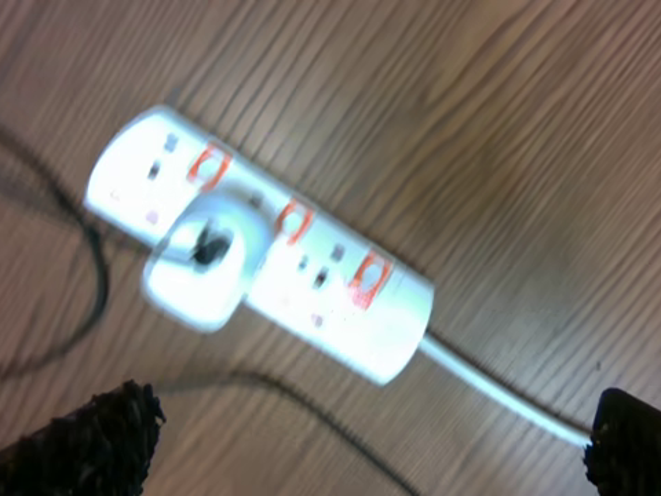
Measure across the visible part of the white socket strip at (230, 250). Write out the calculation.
True size: about 20.7 cm
Endpoints: (98, 162), (402, 366)
Apparent size = sqrt((402 - 98)^2 + (366 - 162)^2) = 366 px
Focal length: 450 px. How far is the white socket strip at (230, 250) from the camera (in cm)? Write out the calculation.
Depth = focal length * true size / apparent size = 450 * 20.7 / 366 = 25.5 cm
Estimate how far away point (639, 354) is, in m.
0.307
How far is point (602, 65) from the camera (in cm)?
27.1
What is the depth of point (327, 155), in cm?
27.2
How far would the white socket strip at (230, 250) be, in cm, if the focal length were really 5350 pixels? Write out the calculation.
Depth = focal length * true size / apparent size = 5350 * 20.7 / 366 = 302.6 cm
